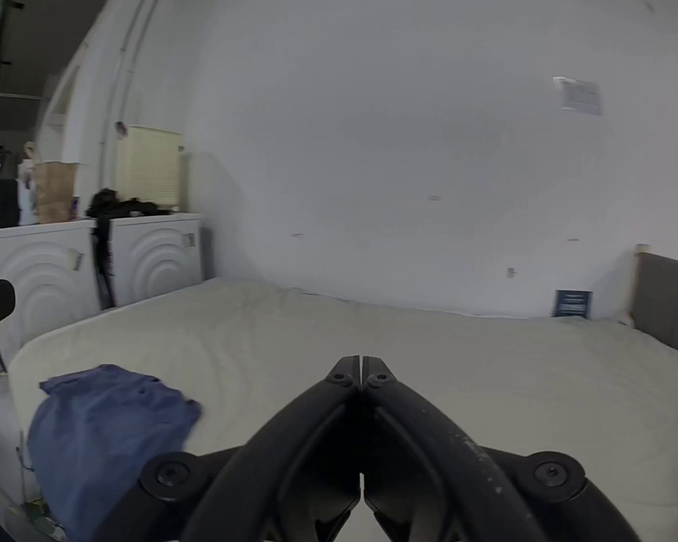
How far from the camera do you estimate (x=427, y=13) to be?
837 millimetres

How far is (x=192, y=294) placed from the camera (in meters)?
1.089

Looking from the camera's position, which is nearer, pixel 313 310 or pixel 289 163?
pixel 313 310

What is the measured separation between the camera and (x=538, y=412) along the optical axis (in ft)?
1.376

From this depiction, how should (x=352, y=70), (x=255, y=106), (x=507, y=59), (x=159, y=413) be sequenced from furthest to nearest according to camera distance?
(x=255, y=106) → (x=352, y=70) → (x=507, y=59) → (x=159, y=413)

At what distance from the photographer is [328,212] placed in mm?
1237

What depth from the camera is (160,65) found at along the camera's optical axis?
1.521 metres

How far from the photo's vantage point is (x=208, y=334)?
77.4 cm

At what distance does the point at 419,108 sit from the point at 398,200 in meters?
0.415

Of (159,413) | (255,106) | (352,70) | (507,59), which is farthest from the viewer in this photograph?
(255,106)

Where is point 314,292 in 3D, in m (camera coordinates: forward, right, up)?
(1.341, -0.119, -0.108)

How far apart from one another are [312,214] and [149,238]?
2.686 ft

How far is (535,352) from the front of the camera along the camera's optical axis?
65.4 cm

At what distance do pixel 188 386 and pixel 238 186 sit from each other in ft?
3.867

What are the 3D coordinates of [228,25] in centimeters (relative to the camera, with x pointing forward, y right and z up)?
(126.8, -82.9, 164.8)

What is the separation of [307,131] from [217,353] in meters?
1.047

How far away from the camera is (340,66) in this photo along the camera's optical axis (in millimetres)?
1065

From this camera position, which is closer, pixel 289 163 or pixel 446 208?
pixel 446 208

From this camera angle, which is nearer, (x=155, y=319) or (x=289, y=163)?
(x=155, y=319)

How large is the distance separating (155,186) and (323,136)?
1.022 m

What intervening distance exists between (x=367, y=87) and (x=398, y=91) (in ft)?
0.486

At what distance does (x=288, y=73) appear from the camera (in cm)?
117.7

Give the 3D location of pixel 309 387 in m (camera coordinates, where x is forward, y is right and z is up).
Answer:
(0.581, -0.070, -0.261)
